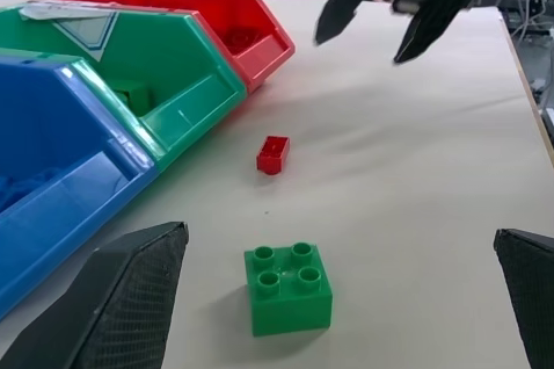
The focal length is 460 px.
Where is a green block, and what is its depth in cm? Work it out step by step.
Pixel: (288, 288)
Edge pixels: (284, 248), (294, 332)
Apparent span = √((294 − 284)² + (332 − 248)²) = 85 px
True span ≈ 3.6 cm
Depth = focal length × true span / apparent span = 460 × 3.6 / 85 = 19.5 cm
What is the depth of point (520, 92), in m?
0.406
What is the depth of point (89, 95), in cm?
22.2
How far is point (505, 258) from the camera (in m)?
0.097
